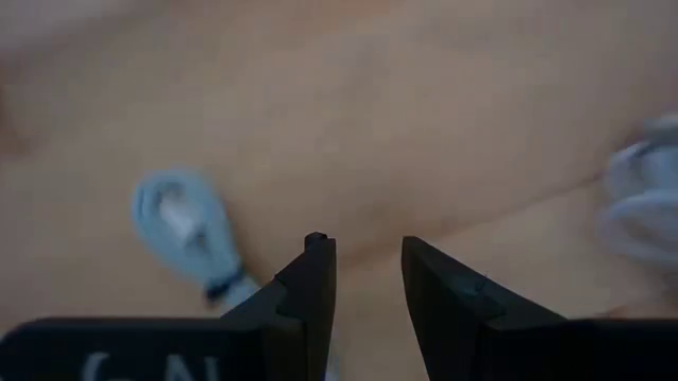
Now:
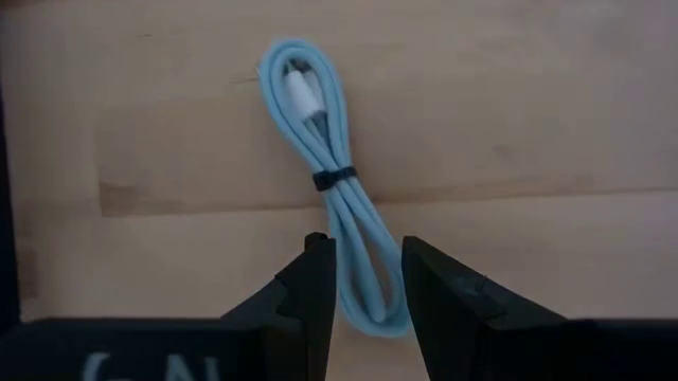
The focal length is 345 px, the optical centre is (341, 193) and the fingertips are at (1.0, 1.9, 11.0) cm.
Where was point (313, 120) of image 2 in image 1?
[193, 240]
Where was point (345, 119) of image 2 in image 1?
[227, 226]
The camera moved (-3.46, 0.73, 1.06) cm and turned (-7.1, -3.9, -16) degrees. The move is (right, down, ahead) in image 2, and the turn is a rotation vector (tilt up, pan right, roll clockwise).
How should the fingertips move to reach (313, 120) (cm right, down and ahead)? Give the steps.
Match in image 1: (193, 240)
Lens distortion: small
Without the rotation = (193, 240) rotated by (7.1, 3.9, 16) degrees = (219, 159)
Shift in x = 219 - 313 = -94 px
Pixels from centre = 219 - 341 = -122 px
Depth = (focal length × move right - pixels from centre × move ahead) / shift = (345 × (-3.46) - (-122) × 1.06) / (-94) = (-1193.7 - (-129.32)) / (-94) = -1064.38 / (-94) = 11.3 cm
Right of the camera = (x - centre x) × depth / focal length = (313 - 341) × 11.3 / 345 = -0.9 cm
Down from the camera = (y - centre y) × depth / focal length = (120 - 193) × 11.3 / 345 = -2.4 cm
Offset = (right, down, depth) - fingertips = (-0.9, -2.4, 11.3) - (1.0, 1.9, 11.0) = (-1.9, -4.3, 0.3) cm
Between the fingers? no
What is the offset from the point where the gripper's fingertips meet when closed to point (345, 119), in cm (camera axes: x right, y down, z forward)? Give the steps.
Match in image 1: (227, 226)
Lens distortion: small
Without the rotation = (227, 226) rotated by (7.1, 3.9, 16) degrees = (253, 155)
Shift in x = 253 - 345 = -92 px
Pixels from centre = 253 - 341 = -88 px
Depth = (focal length × move right - pixels from centre × move ahead) / shift = (345 × (-3.46) - (-88) × 1.06) / (-92) = (-1193.7 - (-93.28)) / (-92) = -1100.42 / (-92) = 12.0 cm
Right of the camera = (x - centre x) × depth / focal length = (345 - 341) × 12.0 / 345 = 0.1 cm
Down from the camera = (y - centre y) × depth / focal length = (119 - 193) × 12.0 / 345 = -2.6 cm
Offset = (right, down, depth) - fingertips = (0.1, -2.6, 12.0) - (1.0, 1.9, 11.0) = (-0.9, -4.5, 1.0) cm
Between the fingers? no
